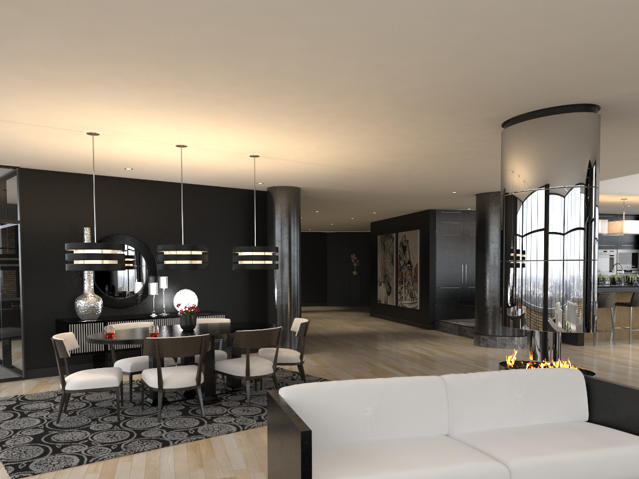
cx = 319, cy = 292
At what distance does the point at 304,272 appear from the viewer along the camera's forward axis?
2014 centimetres

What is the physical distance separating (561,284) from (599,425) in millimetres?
1541

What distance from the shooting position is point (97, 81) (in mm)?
3821

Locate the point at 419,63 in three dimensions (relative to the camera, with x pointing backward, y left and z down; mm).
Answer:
(-3523, -637, -1461)

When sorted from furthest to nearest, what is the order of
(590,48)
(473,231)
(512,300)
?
(473,231) > (512,300) > (590,48)

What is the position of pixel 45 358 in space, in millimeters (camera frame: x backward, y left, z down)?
(-7311, 3632, 885)

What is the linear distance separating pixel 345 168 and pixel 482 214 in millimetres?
3620

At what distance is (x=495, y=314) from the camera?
9673mm

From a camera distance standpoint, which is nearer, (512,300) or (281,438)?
(281,438)

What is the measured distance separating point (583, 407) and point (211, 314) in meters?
5.73

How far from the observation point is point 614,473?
2.74m

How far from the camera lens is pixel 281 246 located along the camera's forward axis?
28.9ft

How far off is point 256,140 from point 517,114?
2.50m

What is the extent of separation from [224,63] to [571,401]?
119 inches

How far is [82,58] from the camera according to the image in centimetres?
341

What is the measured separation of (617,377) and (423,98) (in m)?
4.94

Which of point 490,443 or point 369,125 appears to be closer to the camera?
point 490,443

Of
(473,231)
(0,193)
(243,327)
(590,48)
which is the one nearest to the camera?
(590,48)

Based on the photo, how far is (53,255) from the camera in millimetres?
7334

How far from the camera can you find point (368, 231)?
20.3 m

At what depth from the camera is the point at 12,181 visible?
700 centimetres

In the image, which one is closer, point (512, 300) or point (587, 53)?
point (587, 53)

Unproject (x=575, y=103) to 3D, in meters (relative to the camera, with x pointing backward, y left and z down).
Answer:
(-4.41, -2.05, -1.51)
